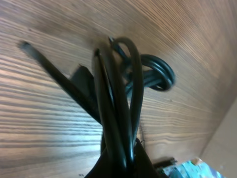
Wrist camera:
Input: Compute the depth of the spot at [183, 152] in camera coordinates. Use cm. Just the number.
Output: 66.1
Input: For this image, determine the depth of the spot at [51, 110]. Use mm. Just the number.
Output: 220
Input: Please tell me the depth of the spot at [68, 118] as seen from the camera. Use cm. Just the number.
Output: 24.3
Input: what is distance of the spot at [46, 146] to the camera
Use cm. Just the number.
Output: 24.2
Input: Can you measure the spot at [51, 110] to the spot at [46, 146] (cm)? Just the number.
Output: 6.3
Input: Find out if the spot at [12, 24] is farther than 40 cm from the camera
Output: No.
